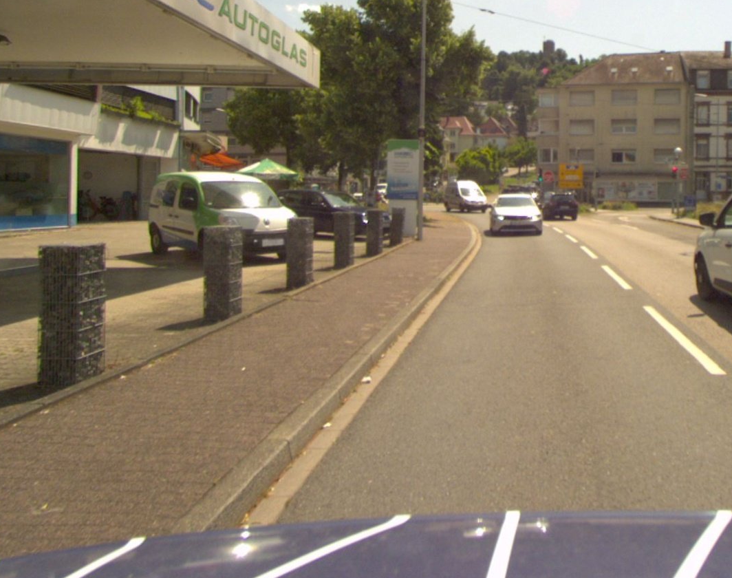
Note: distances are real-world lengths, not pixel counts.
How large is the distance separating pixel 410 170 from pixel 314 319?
12391mm

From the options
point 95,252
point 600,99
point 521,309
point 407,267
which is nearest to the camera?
point 521,309

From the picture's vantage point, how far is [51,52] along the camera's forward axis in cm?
1225

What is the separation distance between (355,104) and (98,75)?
16.4 meters

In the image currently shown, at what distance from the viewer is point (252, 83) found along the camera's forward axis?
13471 mm

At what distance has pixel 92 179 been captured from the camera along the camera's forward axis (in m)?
28.8

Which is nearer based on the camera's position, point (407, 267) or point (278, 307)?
point (278, 307)

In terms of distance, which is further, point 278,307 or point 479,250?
point 479,250

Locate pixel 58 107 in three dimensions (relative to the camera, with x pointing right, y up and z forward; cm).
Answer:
(-873, 552, 2071)

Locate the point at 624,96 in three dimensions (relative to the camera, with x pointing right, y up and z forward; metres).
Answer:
(25.69, 18.88, 56.52)

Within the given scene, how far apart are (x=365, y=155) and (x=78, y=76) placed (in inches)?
1144

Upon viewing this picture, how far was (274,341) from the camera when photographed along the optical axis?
715 cm

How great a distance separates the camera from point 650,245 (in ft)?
54.9

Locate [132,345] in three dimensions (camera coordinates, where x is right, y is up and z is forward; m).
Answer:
(-2.19, -0.51, 7.17)

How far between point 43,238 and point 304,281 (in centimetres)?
1371

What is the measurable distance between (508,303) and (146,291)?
5.49 meters

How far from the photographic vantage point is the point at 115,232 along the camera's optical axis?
22.9 m

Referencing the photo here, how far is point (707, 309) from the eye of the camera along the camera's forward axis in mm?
7560

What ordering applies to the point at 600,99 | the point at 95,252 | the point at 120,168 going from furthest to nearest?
the point at 600,99, the point at 120,168, the point at 95,252

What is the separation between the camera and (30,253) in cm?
1692

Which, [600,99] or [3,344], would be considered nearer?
[3,344]

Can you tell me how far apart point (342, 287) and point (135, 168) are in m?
20.9

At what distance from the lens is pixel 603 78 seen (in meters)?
57.8
